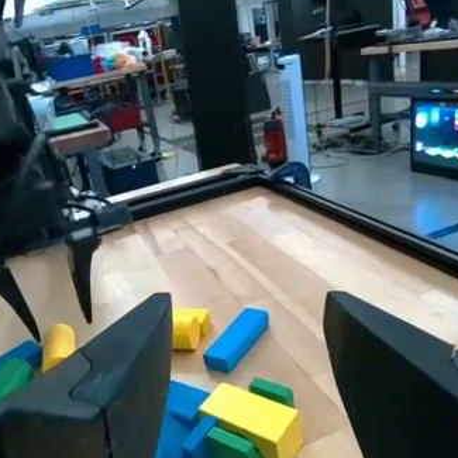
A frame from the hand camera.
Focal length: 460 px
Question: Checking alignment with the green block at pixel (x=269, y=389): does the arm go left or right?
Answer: right

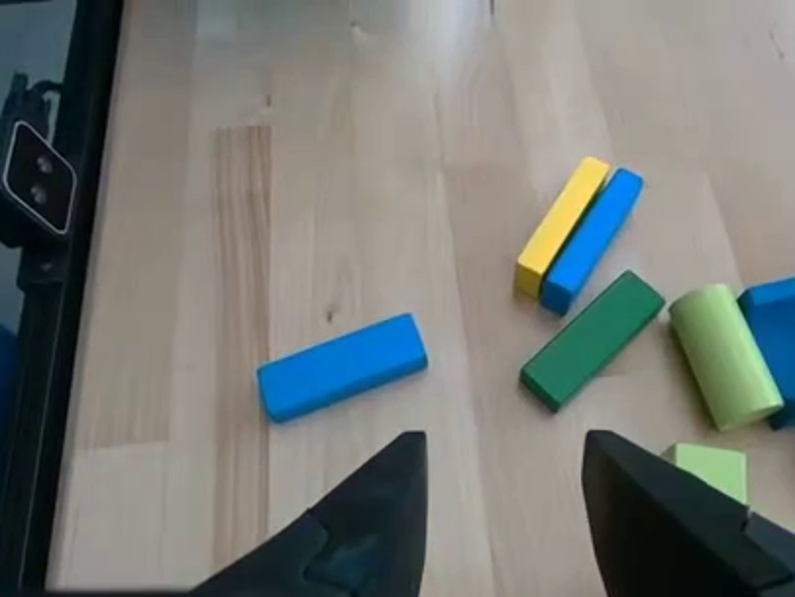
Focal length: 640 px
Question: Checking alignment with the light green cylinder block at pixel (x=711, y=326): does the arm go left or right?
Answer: right

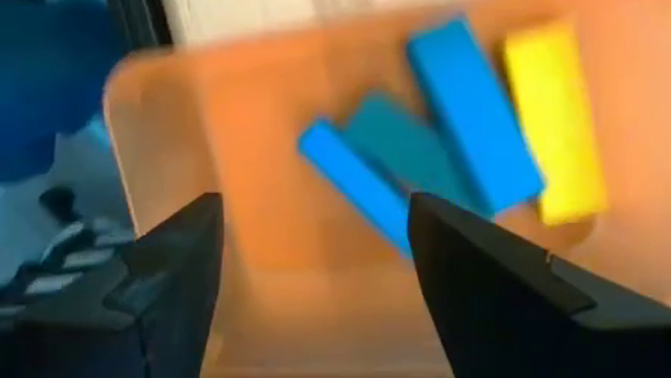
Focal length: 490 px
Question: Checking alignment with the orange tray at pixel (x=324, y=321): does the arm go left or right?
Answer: right

